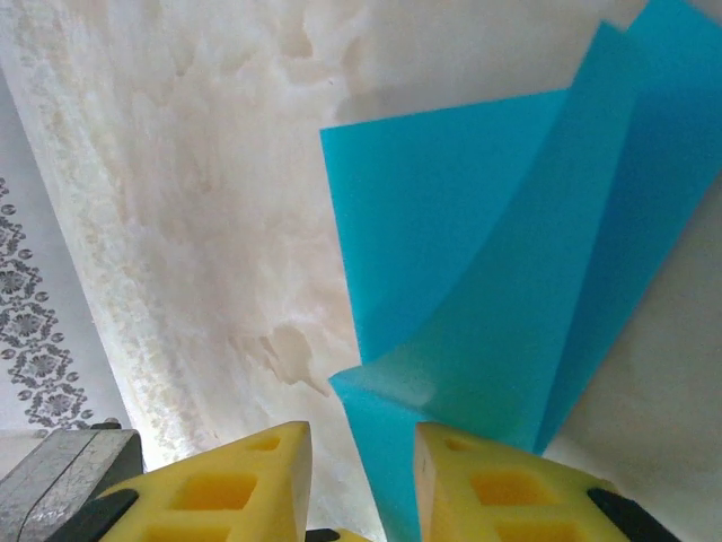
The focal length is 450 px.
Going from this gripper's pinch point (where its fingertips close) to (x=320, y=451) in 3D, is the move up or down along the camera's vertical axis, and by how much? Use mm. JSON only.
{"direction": "down", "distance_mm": 35}

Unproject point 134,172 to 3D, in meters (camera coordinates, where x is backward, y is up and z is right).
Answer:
(-0.252, 0.059, -0.130)

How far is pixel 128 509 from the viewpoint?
59 mm

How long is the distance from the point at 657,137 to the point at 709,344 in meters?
0.032

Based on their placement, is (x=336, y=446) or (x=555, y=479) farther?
(x=336, y=446)

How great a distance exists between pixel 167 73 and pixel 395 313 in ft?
0.470

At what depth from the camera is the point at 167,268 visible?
0.261 m

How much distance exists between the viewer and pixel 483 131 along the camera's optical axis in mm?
81

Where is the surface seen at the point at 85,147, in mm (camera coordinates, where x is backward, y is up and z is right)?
(-325, 95, -204)

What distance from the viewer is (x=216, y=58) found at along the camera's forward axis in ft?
0.483

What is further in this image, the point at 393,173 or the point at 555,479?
the point at 393,173

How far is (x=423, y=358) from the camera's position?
4.29 inches

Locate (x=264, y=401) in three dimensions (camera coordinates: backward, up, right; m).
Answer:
(-0.209, -0.059, -0.046)

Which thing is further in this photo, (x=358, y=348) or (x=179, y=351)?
(x=179, y=351)

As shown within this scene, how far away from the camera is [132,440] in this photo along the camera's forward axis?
0.124m

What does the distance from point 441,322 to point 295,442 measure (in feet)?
0.139

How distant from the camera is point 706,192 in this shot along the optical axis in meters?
0.061

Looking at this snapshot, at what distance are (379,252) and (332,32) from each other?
0.054 metres

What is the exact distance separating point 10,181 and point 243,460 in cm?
67.1

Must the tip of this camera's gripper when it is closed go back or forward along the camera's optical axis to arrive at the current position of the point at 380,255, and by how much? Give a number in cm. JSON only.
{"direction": "forward", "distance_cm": 1.9}

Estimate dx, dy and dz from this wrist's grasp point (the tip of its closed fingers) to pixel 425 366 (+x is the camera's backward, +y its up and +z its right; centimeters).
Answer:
(-1.5, 1.3, 1.5)

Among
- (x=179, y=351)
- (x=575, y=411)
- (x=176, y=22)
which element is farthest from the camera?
(x=179, y=351)

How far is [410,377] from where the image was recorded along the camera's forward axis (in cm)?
11.3

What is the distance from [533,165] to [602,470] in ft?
0.199

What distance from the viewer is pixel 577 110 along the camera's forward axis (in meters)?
0.068

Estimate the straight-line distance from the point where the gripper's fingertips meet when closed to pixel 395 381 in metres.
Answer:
0.026

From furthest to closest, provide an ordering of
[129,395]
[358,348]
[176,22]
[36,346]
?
[36,346], [129,395], [176,22], [358,348]
